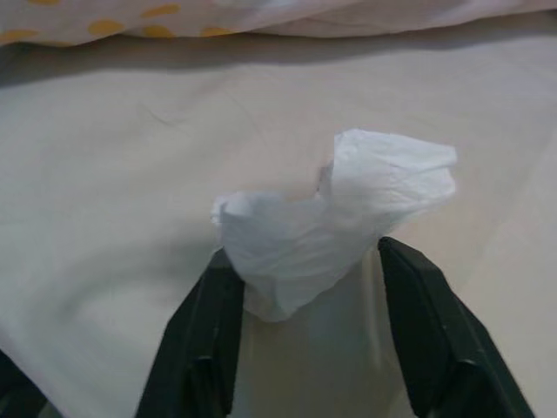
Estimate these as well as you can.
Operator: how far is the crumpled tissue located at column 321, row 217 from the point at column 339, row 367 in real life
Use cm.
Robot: About 4.0 cm apart.
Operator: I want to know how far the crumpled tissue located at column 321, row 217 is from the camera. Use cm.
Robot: 9.7 cm from the camera.
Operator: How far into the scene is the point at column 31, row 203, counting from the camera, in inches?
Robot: 4.8 in, roughly.
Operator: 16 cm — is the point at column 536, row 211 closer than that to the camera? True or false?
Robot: True
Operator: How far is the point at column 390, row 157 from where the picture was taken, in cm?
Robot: Maybe 10.7 cm.
